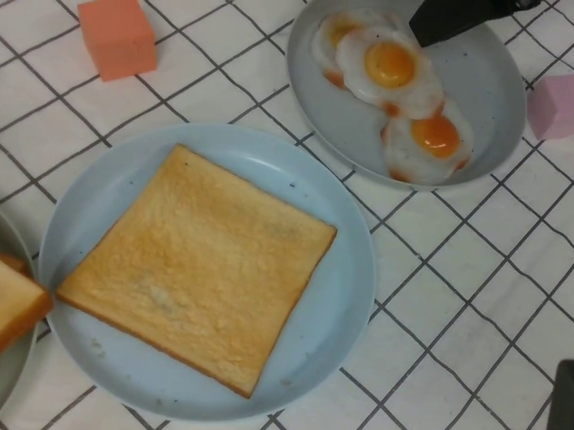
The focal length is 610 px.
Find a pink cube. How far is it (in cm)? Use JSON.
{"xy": [562, 109], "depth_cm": 46.8}
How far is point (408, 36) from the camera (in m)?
0.498
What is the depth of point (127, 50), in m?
0.396
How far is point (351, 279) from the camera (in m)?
0.389
